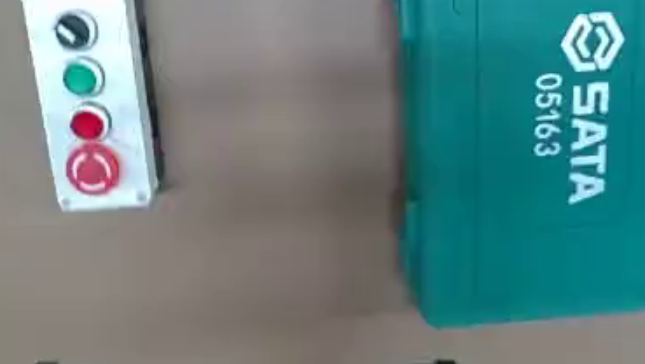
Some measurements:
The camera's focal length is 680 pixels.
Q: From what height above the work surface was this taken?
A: around 55.0 cm
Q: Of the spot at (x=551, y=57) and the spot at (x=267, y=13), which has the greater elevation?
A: the spot at (x=551, y=57)
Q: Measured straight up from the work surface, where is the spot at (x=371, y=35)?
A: around 0.0 cm
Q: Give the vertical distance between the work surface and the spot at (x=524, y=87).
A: around 7.2 cm
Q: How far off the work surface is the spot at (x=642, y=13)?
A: around 7.1 cm
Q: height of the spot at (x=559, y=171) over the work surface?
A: around 7.3 cm
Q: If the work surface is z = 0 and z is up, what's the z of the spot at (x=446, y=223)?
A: around 7.3 cm
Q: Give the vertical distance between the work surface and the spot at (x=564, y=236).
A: around 7.3 cm
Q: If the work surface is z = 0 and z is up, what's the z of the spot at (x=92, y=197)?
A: around 7.3 cm
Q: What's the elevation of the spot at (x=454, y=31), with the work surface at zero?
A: around 7.1 cm
